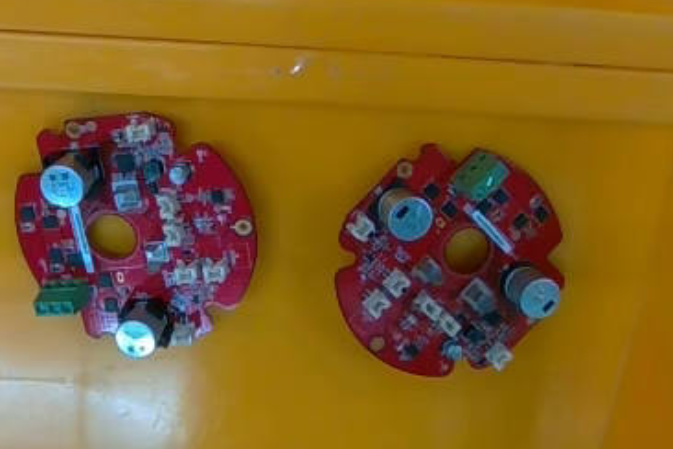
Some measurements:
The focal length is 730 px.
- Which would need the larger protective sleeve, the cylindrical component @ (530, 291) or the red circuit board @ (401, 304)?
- the red circuit board
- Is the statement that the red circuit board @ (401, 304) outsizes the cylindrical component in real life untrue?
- no
